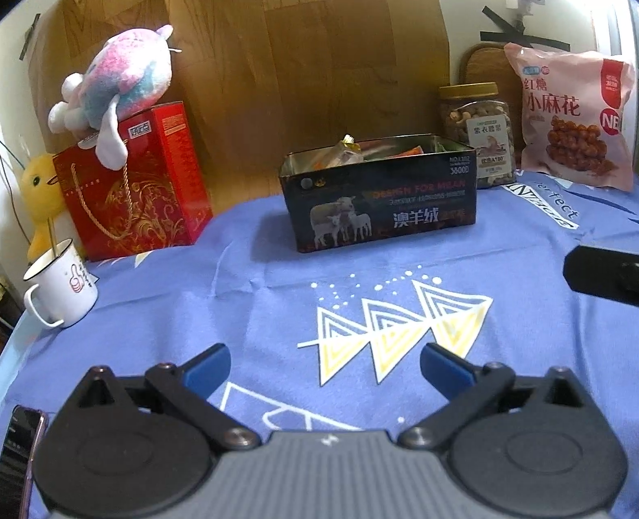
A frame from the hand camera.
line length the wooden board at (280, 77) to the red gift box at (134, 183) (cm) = 24.9
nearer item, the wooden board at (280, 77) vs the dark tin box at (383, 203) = dark tin box
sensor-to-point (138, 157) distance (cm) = 31.5
